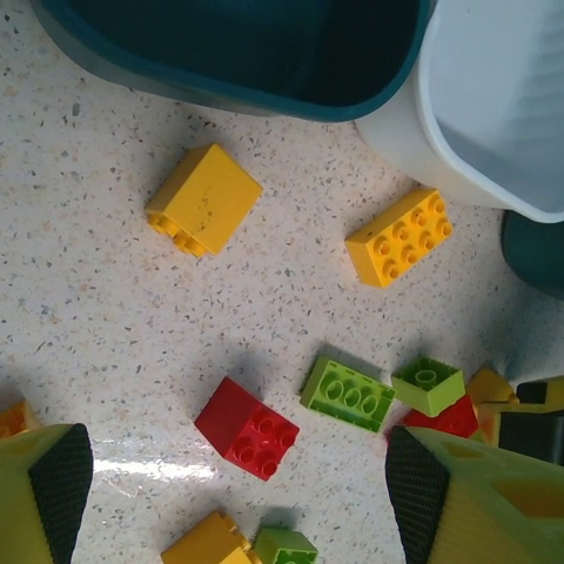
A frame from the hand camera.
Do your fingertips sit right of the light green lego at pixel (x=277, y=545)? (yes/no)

No

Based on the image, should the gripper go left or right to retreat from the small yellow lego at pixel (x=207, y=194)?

Right

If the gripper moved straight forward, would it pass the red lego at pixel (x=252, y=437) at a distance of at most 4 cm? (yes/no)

No

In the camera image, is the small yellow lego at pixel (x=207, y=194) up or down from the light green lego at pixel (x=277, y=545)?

Up

